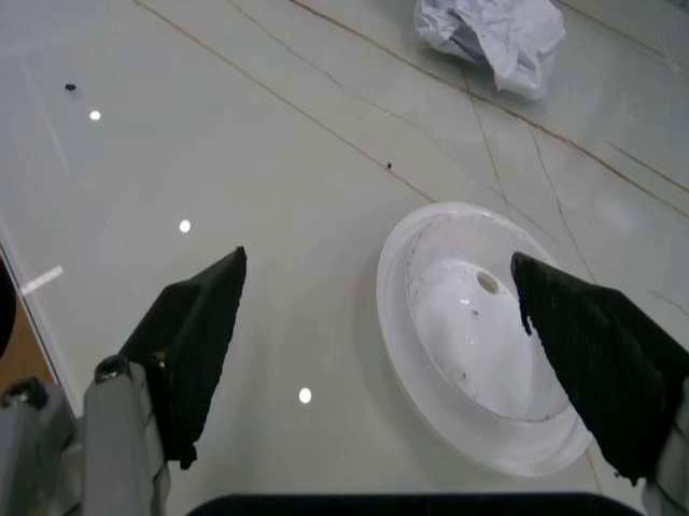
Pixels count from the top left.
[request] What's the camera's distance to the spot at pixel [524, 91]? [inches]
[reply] About 10.0 in.
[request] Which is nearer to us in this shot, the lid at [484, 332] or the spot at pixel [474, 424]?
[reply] The spot at pixel [474, 424].
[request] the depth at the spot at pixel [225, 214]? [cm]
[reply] About 16.0 cm.
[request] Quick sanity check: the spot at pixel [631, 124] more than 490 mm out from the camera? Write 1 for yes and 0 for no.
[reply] 0
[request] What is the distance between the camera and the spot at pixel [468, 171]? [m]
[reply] About 0.211 m.
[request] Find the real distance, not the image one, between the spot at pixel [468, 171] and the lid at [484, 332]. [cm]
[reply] About 8.7 cm.
